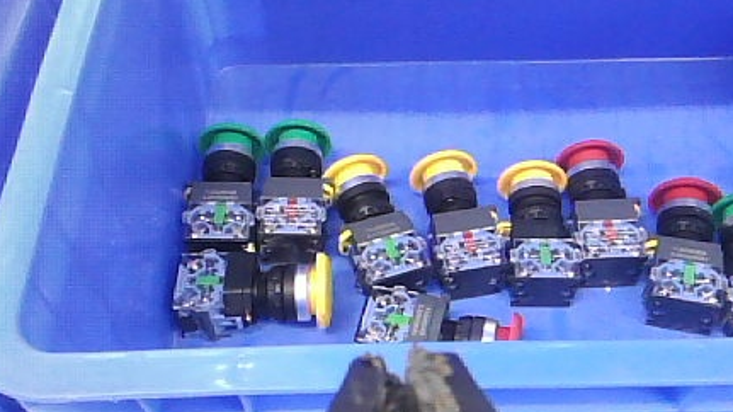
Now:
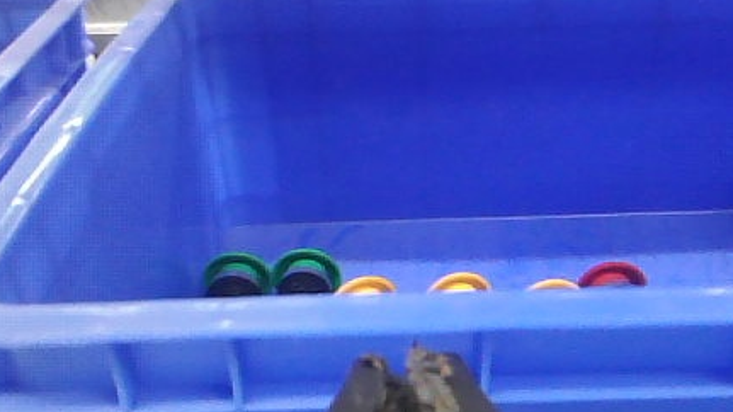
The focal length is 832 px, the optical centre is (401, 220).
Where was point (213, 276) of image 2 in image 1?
[208, 148]
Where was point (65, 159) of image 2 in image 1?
[64, 135]
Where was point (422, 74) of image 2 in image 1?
out of view
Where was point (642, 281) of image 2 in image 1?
[619, 159]
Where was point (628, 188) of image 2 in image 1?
[620, 35]
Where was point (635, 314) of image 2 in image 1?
[590, 373]
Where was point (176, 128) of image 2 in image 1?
[159, 5]
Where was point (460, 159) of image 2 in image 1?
[451, 6]
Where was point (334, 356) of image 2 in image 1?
[331, 393]
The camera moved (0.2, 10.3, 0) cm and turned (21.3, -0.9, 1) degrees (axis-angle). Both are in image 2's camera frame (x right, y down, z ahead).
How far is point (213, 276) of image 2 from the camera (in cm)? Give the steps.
Same point in image 1: (208, 148)
Lens distortion: small
Without the rotation = (208, 148) rotated by (-21.3, 0.9, -1) degrees = (216, 467)
Parallax in y = 467 − 276 = 191 px
Pixels from centre = 467 − 220 = 247 px
Depth = (focal length × move down − pixels from centre × move ahead) ÷ parallax = (832 × 10.3 − 247 × 0) ÷ 191 = (8569.6 − 0) ÷ 191 = 8569.6 ÷ 191 = 44.9 cm
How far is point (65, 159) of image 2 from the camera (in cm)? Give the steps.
Same point in image 1: (64, 135)
Lens distortion: small
Without the rotation = (64, 135) rotated by (-21.3, 0.9, -1) degrees = (70, 456)
Parallax in y = 456 − 159 = 297 px
Pixels from centre = 456 − 220 = 236 px
Depth = (focal length × move down − pixels from centre × move ahead) ÷ parallax = (832 × 10.3 − 236 × 0) ÷ 297 = (8569.6 − 0) ÷ 297 = 8569.6 ÷ 297 = 28.9 cm
